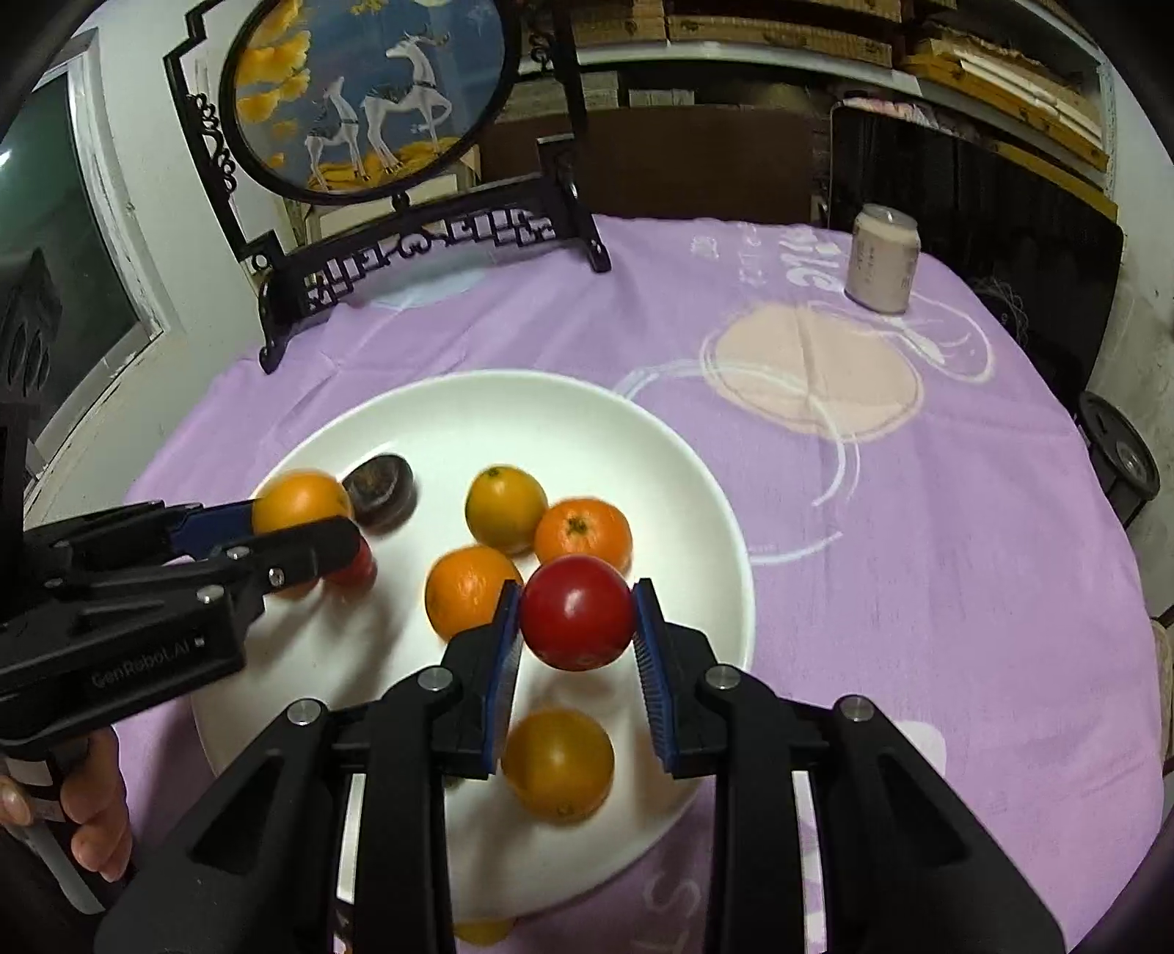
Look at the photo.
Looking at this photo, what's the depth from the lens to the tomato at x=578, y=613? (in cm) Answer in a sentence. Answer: From the viewpoint of this photo, the tomato at x=578, y=613 is 10.2 cm away.
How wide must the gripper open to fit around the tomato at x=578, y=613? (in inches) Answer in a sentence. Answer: Width-wise, the tomato at x=578, y=613 comes in at 1.1 in.
